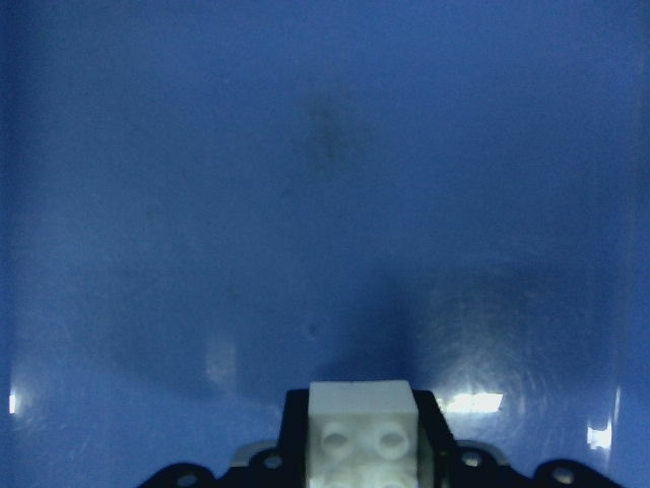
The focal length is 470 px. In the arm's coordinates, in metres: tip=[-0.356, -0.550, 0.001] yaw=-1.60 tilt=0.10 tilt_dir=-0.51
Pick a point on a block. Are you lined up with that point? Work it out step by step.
Block: pixel (362, 436)
Spot straight below the gripper: (364, 415)
Offset right in the picture ≈ -0.003 m
Offset up in the picture ≈ 0.003 m
Picture right, in the arm's axes = (cos(yaw), sin(yaw)) = (cos(-1.60), sin(-1.60)) = (-0.029, -1.000)
Picture up, in the arm's axes = (-sin(yaw), cos(yaw)) = (1.000, -0.029)
Move = offset right × picture right + offset up × picture up = -0.003 × (-0.029, -1.000) + 0.003 × (1.000, -0.029) = (0.003, 0.003) m
New position = tip + move = (-0.356, -0.550) + (0.003, 0.003) = (-0.353, -0.547) m
Distance to move = √(0.003² + 0.003²) = 0.004 m
Lined up (within 0.02 m)? 0.004 < 0.02, so yes
